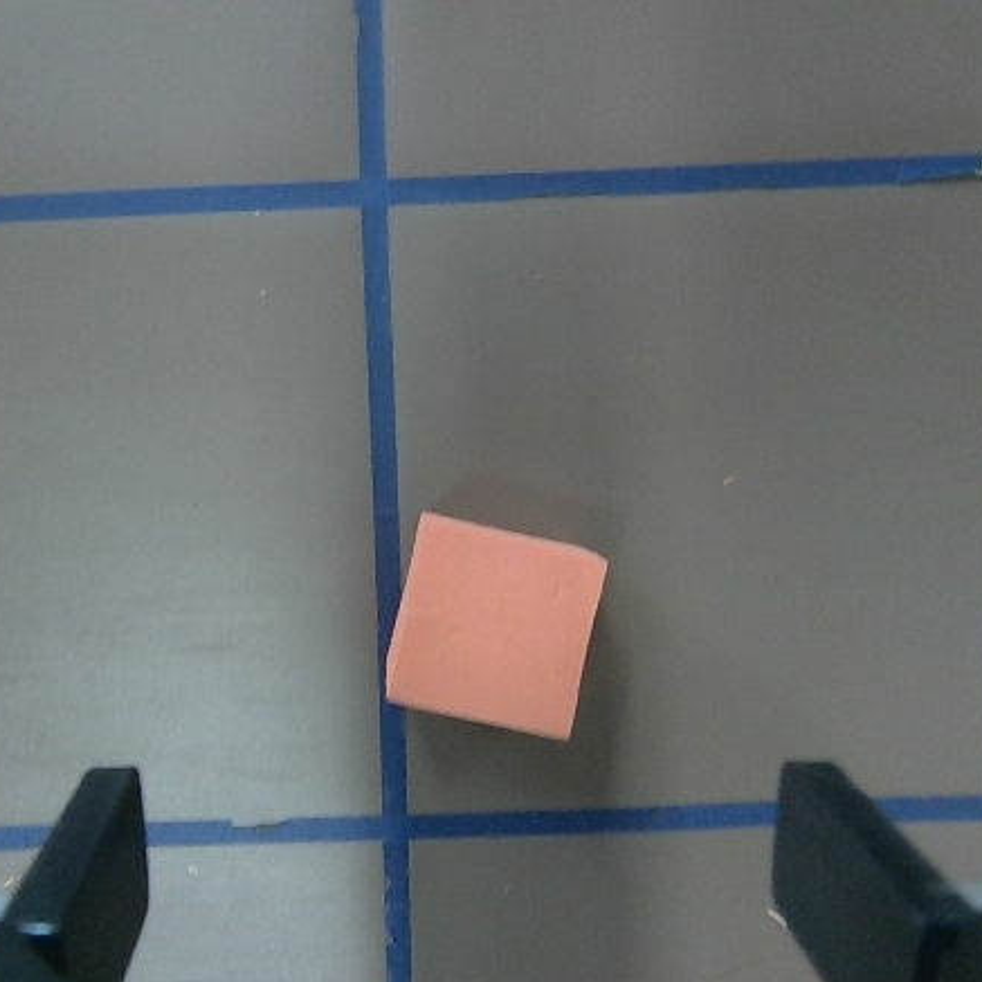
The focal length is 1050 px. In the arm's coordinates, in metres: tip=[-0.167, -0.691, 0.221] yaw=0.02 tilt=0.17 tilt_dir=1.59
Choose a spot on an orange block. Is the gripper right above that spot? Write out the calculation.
Orange block: pixel (502, 605)
Where the gripper would land: (431, 631)
Gap right in the picture ≈ 0.023 m
Gap up in the picture ≈ 0.009 m
Picture right, in the arm's axes = (cos(yaw), sin(yaw)) = (cos(0.02), sin(0.02)) = (1.000, 0.020)
Picture up, in the arm's axes = (-sin(yaw), cos(yaw)) = (-0.020, 1.000)
Move = gap right × picture right + gap up × picture up = 0.023 × (1.000, 0.020) + 0.009 × (-0.020, 1.000) = (0.023, 0.009) m
New position = tip + move = (-0.167, -0.691) + (0.023, 0.009) = (-0.144, -0.682) m
Length of the move = √(0.023² + 0.009²) = 0.025 m
Lined up (within 0.02 m)? 0.025 ≥ 0.02, so no
